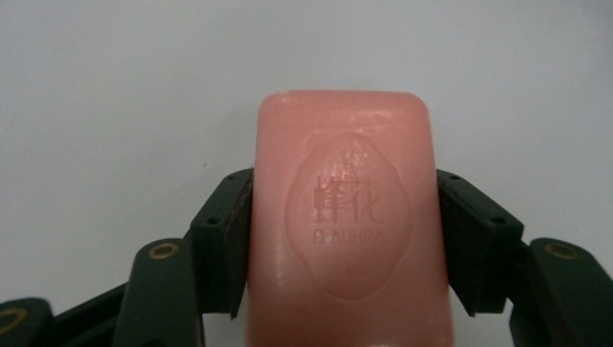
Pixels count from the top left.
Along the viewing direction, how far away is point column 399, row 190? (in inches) ~3.0in
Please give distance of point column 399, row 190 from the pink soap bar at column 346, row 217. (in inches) ~0.6in
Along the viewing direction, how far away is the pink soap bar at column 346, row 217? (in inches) ~2.9in
